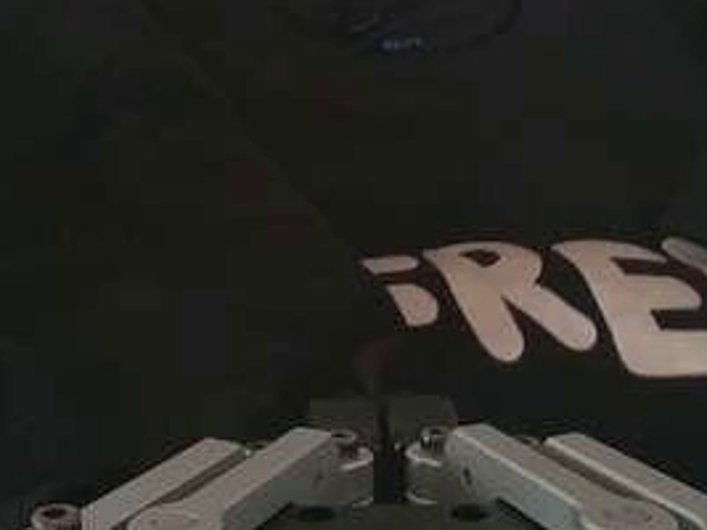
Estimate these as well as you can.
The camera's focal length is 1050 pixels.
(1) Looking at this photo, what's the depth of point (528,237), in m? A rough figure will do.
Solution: about 0.32 m
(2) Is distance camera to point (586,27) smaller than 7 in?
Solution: no
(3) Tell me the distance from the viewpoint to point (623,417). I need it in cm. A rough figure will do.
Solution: about 25 cm
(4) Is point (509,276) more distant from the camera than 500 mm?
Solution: no
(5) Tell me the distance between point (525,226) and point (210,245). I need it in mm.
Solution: about 100 mm
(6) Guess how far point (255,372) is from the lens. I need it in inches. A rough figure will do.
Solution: about 10 in
